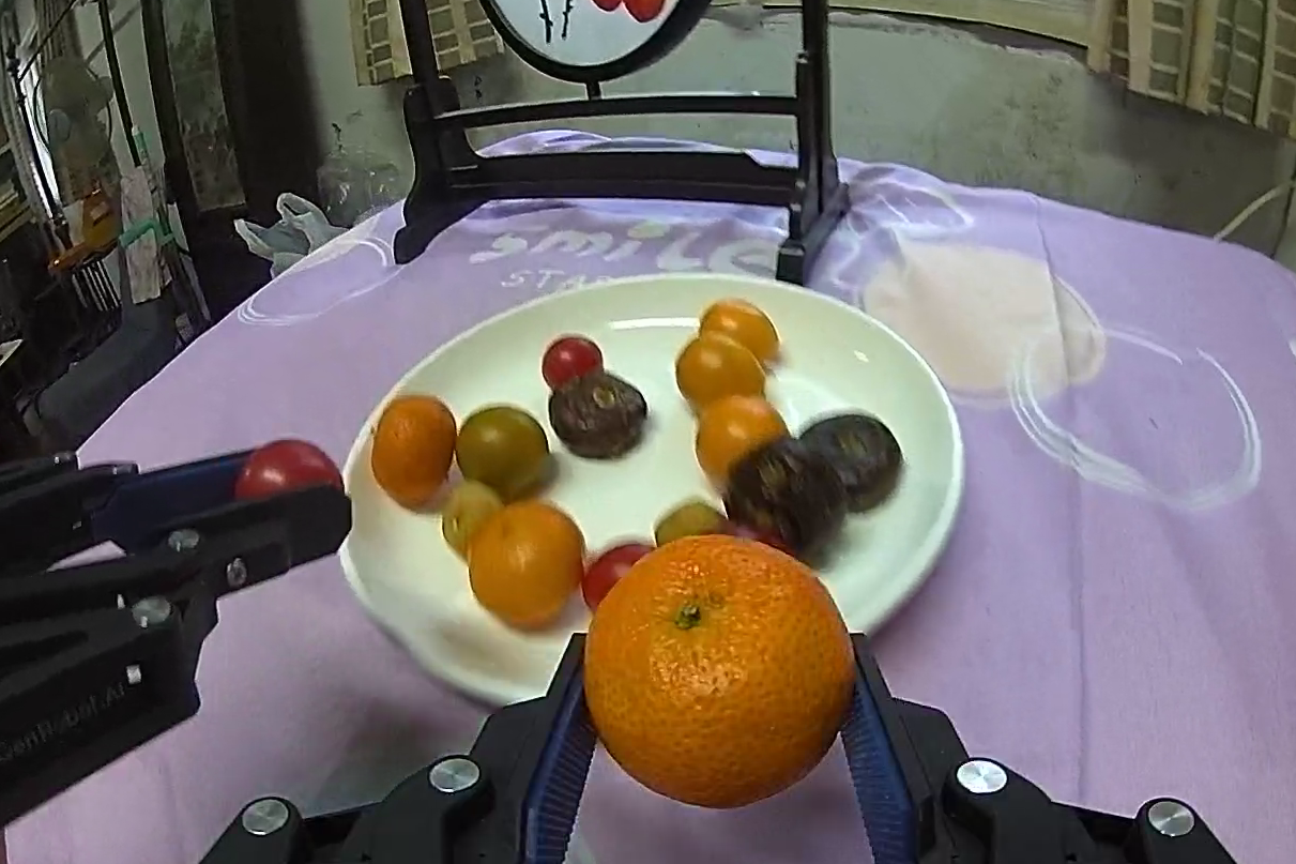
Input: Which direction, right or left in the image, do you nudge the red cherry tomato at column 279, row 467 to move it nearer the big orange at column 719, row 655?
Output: Right
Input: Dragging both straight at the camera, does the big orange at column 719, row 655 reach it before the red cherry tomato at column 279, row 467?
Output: Yes
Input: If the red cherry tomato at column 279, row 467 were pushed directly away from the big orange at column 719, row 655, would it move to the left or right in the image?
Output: Left
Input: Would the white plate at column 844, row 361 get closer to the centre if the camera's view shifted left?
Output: No
